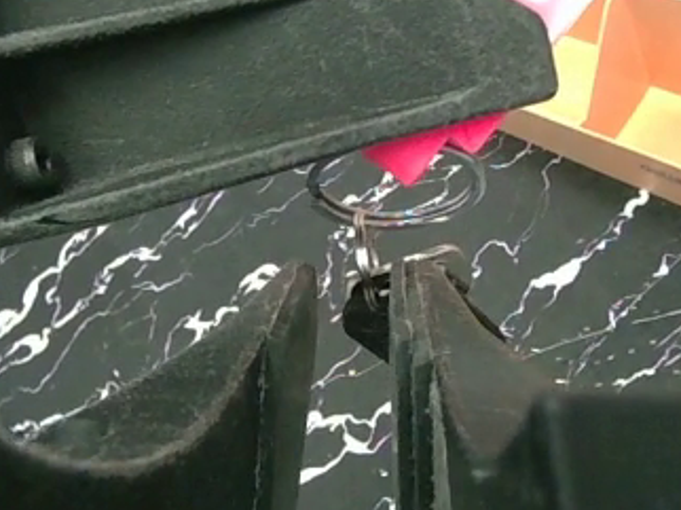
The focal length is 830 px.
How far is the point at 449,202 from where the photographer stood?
48.3 centimetres

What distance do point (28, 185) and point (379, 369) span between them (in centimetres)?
37.2

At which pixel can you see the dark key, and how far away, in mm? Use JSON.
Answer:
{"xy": [366, 305], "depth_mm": 153}

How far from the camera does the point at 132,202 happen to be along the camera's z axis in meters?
0.107

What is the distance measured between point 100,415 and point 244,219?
492mm

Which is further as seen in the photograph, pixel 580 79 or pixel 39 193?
pixel 580 79

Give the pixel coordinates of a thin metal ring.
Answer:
[360,191]

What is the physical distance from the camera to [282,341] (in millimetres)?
104

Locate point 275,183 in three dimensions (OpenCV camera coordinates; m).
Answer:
(-0.043, -0.050, 0.571)

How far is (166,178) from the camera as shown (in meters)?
0.109

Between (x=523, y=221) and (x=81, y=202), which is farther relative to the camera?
(x=523, y=221)

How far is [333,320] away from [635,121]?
20.9 centimetres

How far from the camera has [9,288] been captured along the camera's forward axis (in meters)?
0.654

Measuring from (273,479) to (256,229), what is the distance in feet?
1.542

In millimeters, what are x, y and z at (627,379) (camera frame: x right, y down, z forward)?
(139, 60, 401)

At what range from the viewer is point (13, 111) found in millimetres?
109

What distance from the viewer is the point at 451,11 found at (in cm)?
11.3

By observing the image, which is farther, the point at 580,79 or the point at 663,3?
the point at 580,79

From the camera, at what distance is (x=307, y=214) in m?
0.544
